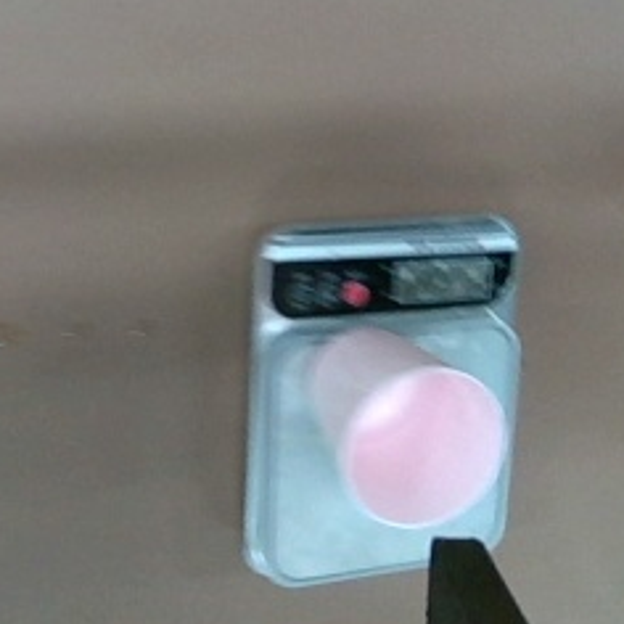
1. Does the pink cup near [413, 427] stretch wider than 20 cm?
No.
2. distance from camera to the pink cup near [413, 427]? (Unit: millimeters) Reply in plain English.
In camera coordinates, the pink cup near [413, 427] has a depth of 450 mm.
